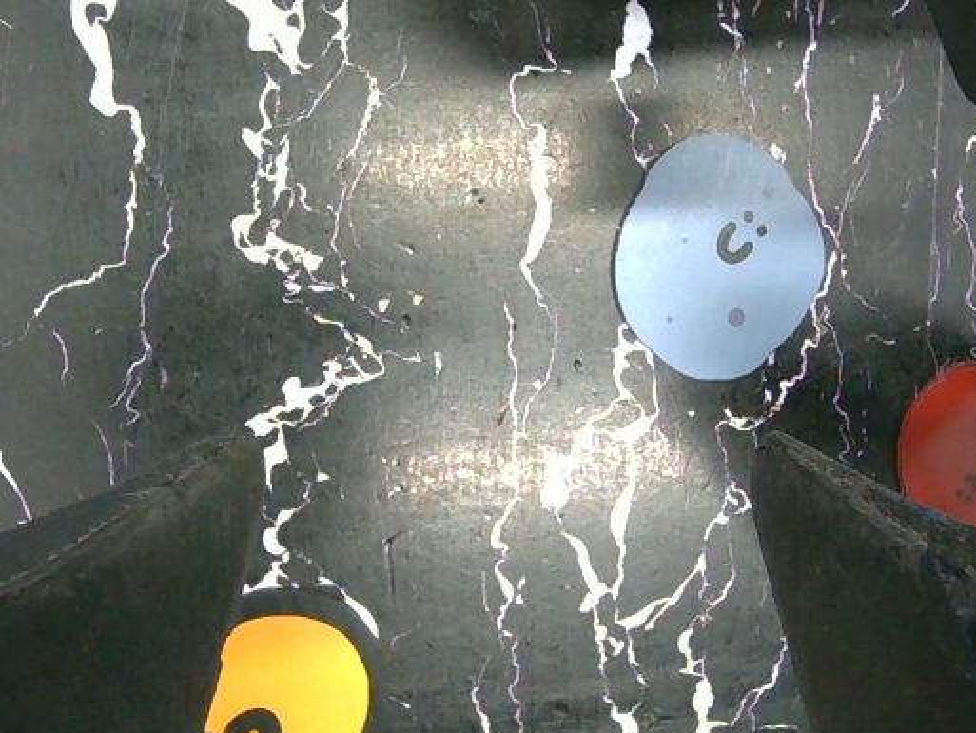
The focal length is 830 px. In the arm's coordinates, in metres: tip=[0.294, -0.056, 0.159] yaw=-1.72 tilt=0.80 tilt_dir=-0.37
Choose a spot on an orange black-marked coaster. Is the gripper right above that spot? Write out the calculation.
Orange black-marked coaster: at (293, 695)
Spot straight below the gripper: (421, 351)
Gap right in the picture ≈ -0.047 m
Gap up in the picture ≈ -0.122 m
Picture right, in the arm's axes = (cos(yaw), sin(yaw)) = (cos(-1.72), sin(-1.72)) = (-0.149, -0.989)
Picture up, in the arm's axes = (-sin(yaw), cos(yaw)) = (0.989, -0.149)
Move = gap right × picture right + gap up × picture up = -0.047 × (-0.149, -0.989) + (-0.122) × (0.989, -0.149) = (-0.114, 0.065) m
Target = tip + move = (0.294, -0.056) + (-0.114, 0.065) = (0.180, 0.009) m
Length of the move = √((-0.114)² + 0.065²) = 0.131 m
Lined up (within 0.02 m)? 0.131 ≥ 0.02, so no
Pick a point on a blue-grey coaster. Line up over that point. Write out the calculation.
Blue-grey coaster: at (720, 240)
Spot straight below the gripper: (421, 351)
Gap right in the picture ≈ 0.110 m
Gap up in the picture ≈ 0.039 m
Picture right, in the arm's axes = (cos(yaw), sin(yaw)) = (cos(-1.72), sin(-1.72)) = (-0.149, -0.989)
Picture up, in the arm's axes = (-sin(yaw), cos(yaw)) = (0.989, -0.149)
Move = gap right × picture right + gap up × picture up = 0.110 × (-0.149, -0.989) + 0.039 × (0.989, -0.149) = (0.022, -0.115) m
Target = tip + move = (0.294, -0.056) + (0.022, -0.115) = (0.316, -0.171) m
Length of the move = √(0.022² + (-0.115)²) = 0.117 m
Lined up before moving (within 0.02 m)? 0.117 ≥ 0.02, so no
